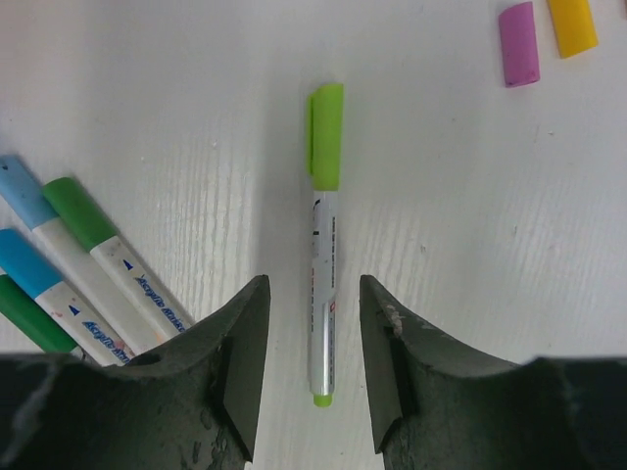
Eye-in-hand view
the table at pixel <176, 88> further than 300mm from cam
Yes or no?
No.

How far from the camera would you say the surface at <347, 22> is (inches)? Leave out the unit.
6.0

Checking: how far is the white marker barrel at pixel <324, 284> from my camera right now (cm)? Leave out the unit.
16.5

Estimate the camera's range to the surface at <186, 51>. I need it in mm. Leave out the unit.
150

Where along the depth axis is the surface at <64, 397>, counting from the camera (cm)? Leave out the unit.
3.3

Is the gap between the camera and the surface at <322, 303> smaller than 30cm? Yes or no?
Yes.

